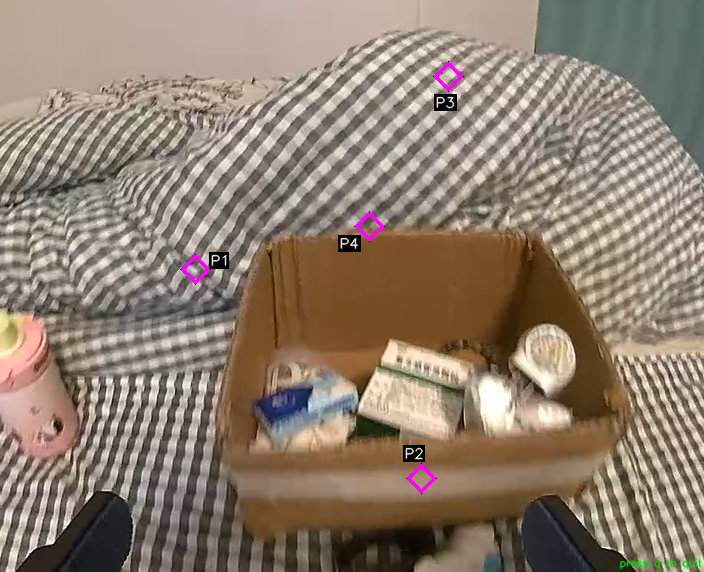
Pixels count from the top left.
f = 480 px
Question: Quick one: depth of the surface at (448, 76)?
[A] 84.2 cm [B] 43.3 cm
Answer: B

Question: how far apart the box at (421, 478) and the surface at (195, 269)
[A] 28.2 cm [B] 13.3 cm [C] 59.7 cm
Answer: A

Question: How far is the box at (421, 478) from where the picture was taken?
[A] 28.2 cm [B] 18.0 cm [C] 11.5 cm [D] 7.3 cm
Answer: A

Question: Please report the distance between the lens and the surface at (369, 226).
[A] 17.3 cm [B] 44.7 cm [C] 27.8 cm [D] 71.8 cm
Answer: B

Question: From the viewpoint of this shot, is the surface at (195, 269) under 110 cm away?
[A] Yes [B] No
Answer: A

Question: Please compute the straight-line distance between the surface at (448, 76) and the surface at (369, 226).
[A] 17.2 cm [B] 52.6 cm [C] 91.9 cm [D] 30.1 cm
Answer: A

